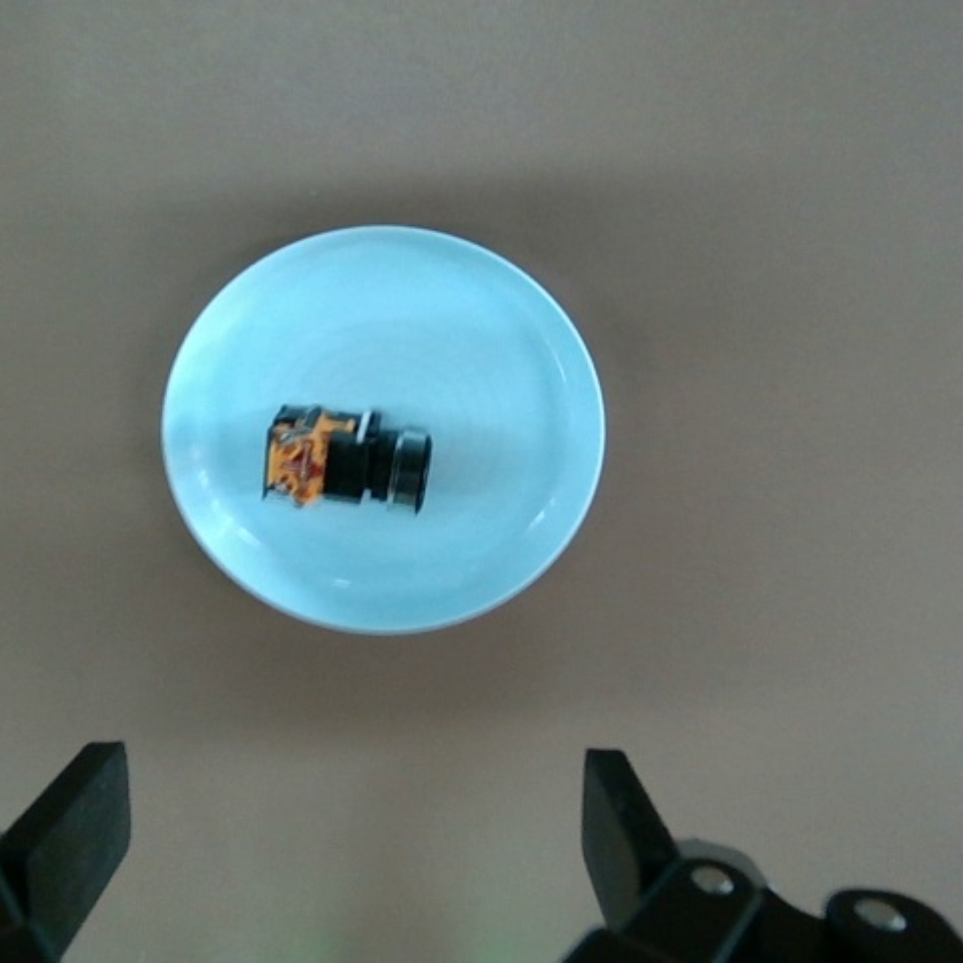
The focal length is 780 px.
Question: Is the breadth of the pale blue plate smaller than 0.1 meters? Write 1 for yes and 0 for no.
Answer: 0

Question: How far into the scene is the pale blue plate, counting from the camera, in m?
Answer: 0.315 meters

